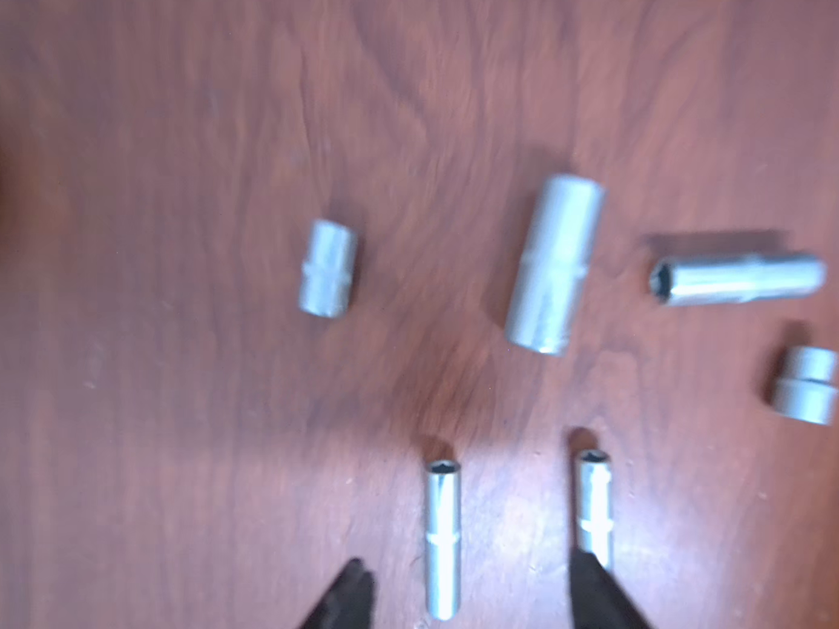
Operator: Test item: indicate whether the slim socket at 444,538 is located left or right of the gripper.
Robot: To center on the slim socket at 444,538, the arm must translate left.
Operator: Checking: how far is the slim socket at 444,538 from my camera right now?
Robot: The photo places the slim socket at 444,538 at a depth of 13.2 cm.
